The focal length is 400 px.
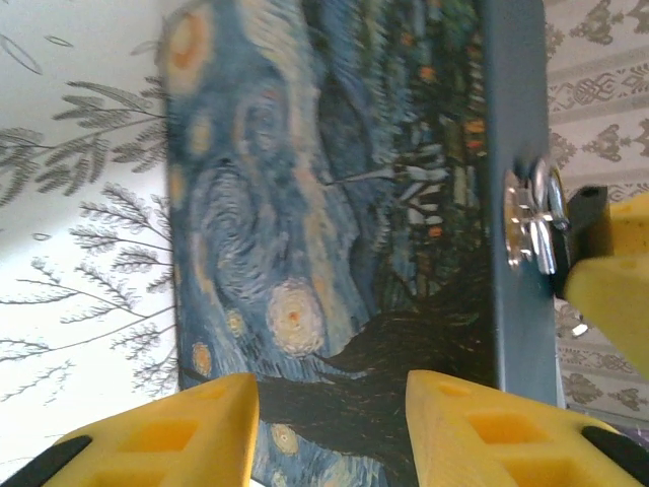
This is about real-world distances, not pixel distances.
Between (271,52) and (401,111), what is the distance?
0.049 meters

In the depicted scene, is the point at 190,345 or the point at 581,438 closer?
the point at 581,438

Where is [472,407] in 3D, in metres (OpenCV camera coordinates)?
(0.026, 0.030, 0.071)

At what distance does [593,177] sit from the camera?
20.42 inches

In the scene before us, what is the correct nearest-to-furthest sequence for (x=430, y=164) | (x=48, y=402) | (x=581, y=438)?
1. (x=581, y=438)
2. (x=430, y=164)
3. (x=48, y=402)

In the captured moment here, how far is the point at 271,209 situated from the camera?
12.1 centimetres

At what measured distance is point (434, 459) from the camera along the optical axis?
75 millimetres

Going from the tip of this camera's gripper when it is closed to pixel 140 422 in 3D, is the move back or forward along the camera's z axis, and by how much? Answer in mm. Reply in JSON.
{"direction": "back", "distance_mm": 25}

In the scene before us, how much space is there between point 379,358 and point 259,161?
6.9cm

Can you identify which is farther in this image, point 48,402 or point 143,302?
point 143,302

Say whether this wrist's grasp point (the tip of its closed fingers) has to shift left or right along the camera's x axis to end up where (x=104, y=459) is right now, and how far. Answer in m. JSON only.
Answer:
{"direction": "left", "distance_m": 0.035}

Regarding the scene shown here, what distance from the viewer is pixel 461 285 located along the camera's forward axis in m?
0.088

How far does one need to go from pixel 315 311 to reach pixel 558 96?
0.534 m

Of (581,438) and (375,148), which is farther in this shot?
(375,148)

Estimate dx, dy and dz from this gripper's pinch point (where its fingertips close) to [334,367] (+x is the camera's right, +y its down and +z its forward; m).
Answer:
(0.000, 0.001, 0.018)

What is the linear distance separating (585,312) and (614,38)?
47.4 cm

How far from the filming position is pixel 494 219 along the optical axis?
8.3 centimetres

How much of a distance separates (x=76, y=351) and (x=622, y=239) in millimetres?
199

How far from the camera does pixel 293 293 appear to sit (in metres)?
0.119

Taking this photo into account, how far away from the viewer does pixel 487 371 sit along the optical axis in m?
0.086

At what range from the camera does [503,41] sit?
0.088 meters

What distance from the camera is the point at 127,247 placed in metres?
0.151

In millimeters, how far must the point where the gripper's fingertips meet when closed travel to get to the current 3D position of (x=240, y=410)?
26

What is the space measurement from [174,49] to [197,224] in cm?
7.3

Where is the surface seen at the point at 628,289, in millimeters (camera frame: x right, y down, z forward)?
(88, 13, 114)

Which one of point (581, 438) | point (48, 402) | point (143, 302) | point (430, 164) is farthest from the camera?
point (143, 302)

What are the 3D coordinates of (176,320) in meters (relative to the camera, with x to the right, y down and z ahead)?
(-0.063, 0.032, 0.165)
